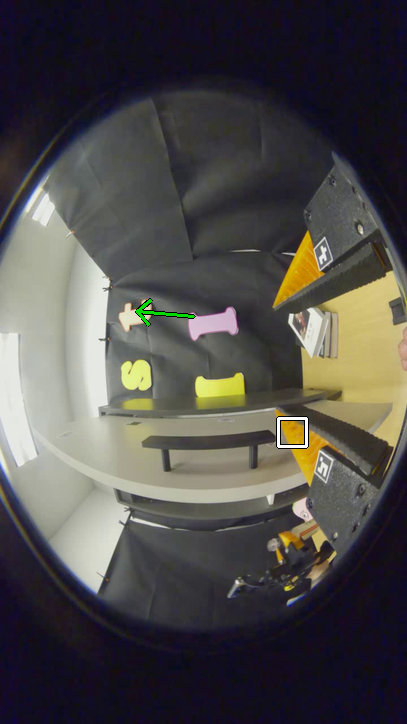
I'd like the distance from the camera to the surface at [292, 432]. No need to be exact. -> ~114 mm
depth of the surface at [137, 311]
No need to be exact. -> ~1014 mm
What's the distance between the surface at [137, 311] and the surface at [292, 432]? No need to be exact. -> ~1119 mm
